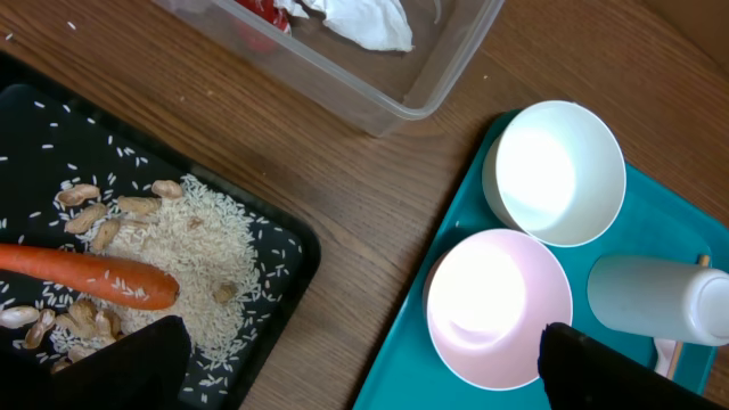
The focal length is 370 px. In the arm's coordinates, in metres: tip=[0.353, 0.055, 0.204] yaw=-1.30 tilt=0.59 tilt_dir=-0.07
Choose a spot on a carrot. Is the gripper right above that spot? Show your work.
Carrot: at (76, 271)
Spot straight below the gripper: (309, 271)
Offset right in the picture ~ -0.158 m
Offset up in the picture ~ 0.001 m
Picture right, in the arm's axes = (cos(yaw), sin(yaw)) = (cos(-1.30), sin(-1.30)) = (0.267, -0.964)
Picture up, in the arm's axes = (-sin(yaw), cos(yaw)) = (0.964, 0.267)
Move = offset right * picture right + offset up * picture up = -0.158 * (0.267, -0.964) + 0.001 * (0.964, 0.267) = (-0.041, 0.153) m
Goal = tip + move = (0.353, 0.055) + (-0.041, 0.153) = (0.312, 0.208) m
Distance to move = sqrt((-0.041)**2 + 0.153**2) = 0.158 m
Lined up (within 0.02 m)? 0.158 >= 0.02, so no
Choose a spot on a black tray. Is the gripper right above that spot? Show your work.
Black tray: at (34, 170)
Spot straight below the gripper: (309, 271)
Offset right in the picture ~ -0.198 m
Offset up in the picture ~ 0.074 m
Picture right, in the arm's axes = (cos(yaw), sin(yaw)) = (cos(-1.30), sin(-1.30)) = (0.267, -0.964)
Picture up, in the arm's axes = (-sin(yaw), cos(yaw)) = (0.964, 0.267)
Move = offset right * picture right + offset up * picture up = -0.198 * (0.267, -0.964) + 0.074 * (0.964, 0.267) = (0.018, 0.211) m
Goal = tip + move = (0.353, 0.055) + (0.018, 0.211) = (0.371, 0.266) m
Distance to move = sqrt(0.018**2 + 0.211**2) = 0.212 m
Lined up (within 0.02 m)? 0.212 >= 0.02, so no
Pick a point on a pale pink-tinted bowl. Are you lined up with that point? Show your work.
Pale pink-tinted bowl: at (497, 294)
Spot straight below the gripper: (309, 271)
Offset right in the picture ~ 0.164 m
Offset up in the picture ~ -0.022 m
Picture right, in the arm's axes = (cos(yaw), sin(yaw)) = (cos(-1.30), sin(-1.30)) = (0.267, -0.964)
Picture up, in the arm's axes = (-sin(yaw), cos(yaw)) = (0.964, 0.267)
Move = offset right * picture right + offset up * picture up = 0.164 * (0.267, -0.964) + (-0.022) * (0.964, 0.267) = (0.023, -0.164) m
Goal = tip + move = (0.353, 0.055) + (0.023, -0.164) = (0.376, -0.109) m
Distance to move = sqrt(0.023**2 + (-0.164)**2) = 0.166 m
Lined up (within 0.02 m)? 0.166 >= 0.02, so no
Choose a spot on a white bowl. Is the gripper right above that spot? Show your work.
White bowl: at (555, 163)
Spot straight below the gripper: (309, 271)
Offset right in the picture ~ 0.227 m
Offset up in the picture ~ 0.098 m
Picture right, in the arm's axes = (cos(yaw), sin(yaw)) = (cos(-1.30), sin(-1.30)) = (0.267, -0.964)
Picture up, in the arm's axes = (-sin(yaw), cos(yaw)) = (0.964, 0.267)
Move = offset right * picture right + offset up * picture up = 0.227 * (0.267, -0.964) + 0.098 * (0.964, 0.267) = (0.155, -0.193) m
Goal = tip + move = (0.353, 0.055) + (0.155, -0.193) = (0.508, -0.138) m
Distance to move = sqrt(0.155**2 + (-0.193)**2) = 0.248 m
Lined up (within 0.02 m)? 0.248 >= 0.02, so no
